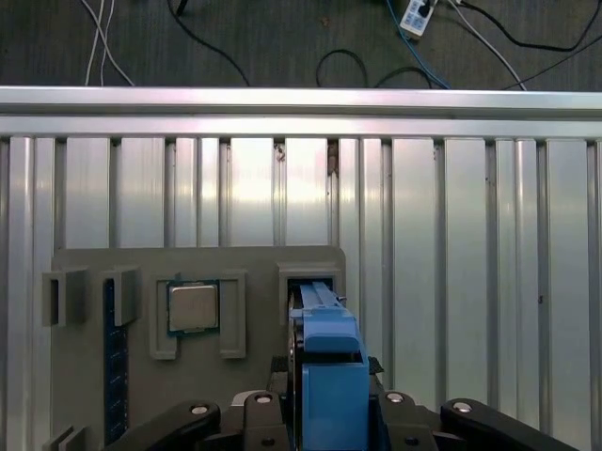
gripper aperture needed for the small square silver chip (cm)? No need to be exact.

3

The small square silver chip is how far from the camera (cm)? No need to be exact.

25

